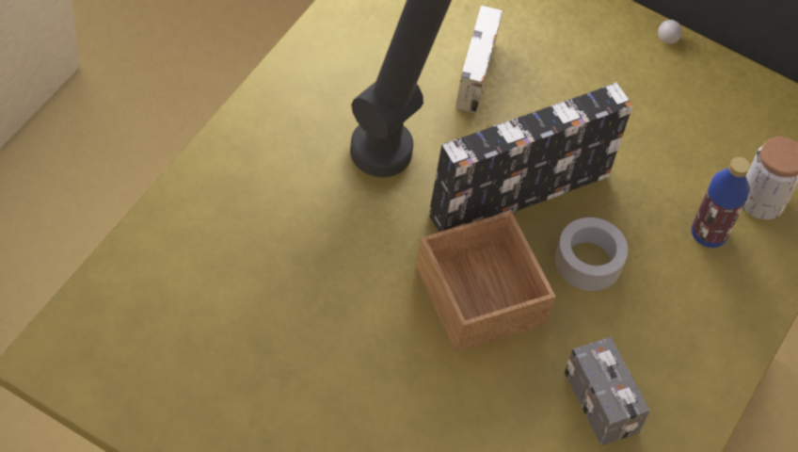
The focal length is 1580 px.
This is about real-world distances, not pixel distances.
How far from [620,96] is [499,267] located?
1.113 ft

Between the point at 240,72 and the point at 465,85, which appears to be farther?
the point at 240,72

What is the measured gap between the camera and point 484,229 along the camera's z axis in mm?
2546

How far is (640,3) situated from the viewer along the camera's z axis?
2.972 meters

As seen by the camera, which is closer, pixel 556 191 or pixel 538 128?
pixel 538 128

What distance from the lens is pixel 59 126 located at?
12.303 ft

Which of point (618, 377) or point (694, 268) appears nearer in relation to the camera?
point (618, 377)

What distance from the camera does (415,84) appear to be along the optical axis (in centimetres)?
249.6

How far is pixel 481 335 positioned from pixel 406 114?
38.1cm

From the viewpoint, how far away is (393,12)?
9.420 feet

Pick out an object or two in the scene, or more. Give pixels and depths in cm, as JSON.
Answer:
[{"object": "box", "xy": [478, 59], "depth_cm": 271.3}, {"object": "jar", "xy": [773, 178], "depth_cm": 259.0}]

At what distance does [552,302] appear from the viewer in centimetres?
247.9

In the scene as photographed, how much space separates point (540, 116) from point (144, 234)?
666 millimetres

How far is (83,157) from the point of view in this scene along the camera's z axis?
370.7 cm

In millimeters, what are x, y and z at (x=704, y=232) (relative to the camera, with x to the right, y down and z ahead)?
(505, 10, 2620)

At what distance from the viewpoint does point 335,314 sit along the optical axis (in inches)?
98.89

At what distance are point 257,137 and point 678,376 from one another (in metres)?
0.807

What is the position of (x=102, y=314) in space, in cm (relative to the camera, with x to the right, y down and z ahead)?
(-46.4, 13.8, 247.6)
